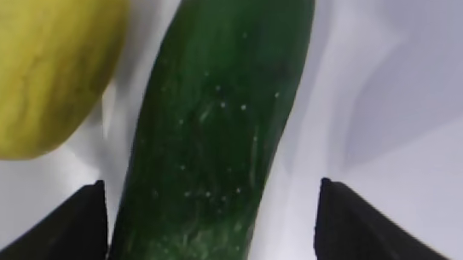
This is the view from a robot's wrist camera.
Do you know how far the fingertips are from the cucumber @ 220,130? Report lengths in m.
About 0.030 m.
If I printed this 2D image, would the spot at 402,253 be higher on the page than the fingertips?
No.
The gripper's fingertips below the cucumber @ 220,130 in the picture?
Yes.
